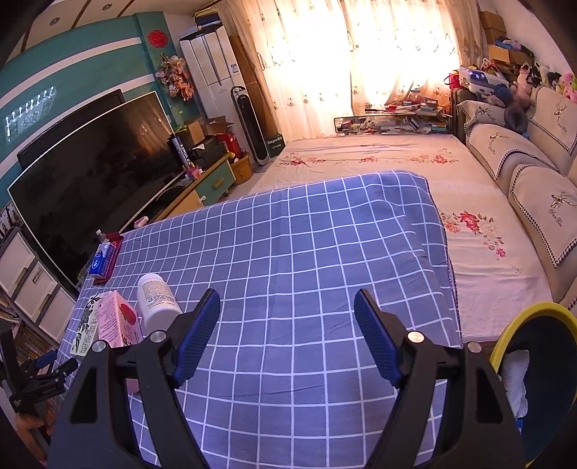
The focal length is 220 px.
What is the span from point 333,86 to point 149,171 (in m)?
2.072

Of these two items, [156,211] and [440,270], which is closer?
[440,270]

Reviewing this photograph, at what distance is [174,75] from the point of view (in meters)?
1.571

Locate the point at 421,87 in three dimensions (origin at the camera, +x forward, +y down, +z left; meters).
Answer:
(1.672, -1.627, -1.471)

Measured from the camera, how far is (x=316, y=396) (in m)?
0.136

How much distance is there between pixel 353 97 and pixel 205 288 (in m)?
2.574

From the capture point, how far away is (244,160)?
2170 mm

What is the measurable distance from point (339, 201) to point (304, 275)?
0.114 metres

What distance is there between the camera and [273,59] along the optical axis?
77.10 inches

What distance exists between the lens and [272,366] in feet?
0.537

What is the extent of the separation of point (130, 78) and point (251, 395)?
244.3 centimetres

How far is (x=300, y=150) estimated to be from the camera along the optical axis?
2.045 m

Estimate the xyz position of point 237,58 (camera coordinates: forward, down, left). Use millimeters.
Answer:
(1858, -1999, 557)

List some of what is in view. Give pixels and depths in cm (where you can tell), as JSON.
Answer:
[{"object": "white bottle", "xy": [156, 299], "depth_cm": 19.6}, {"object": "sofa", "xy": [533, 173]}, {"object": "pink carton", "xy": [120, 320], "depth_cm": 18.5}, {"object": "yellow-rimmed bin", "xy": [533, 314]}, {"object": "white tissue", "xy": [514, 375]}]

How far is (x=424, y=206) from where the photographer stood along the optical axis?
0.250 meters

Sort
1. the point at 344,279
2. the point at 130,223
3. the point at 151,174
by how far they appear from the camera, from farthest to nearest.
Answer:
the point at 151,174 > the point at 130,223 > the point at 344,279

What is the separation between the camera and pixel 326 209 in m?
0.282

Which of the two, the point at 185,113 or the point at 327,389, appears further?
the point at 185,113
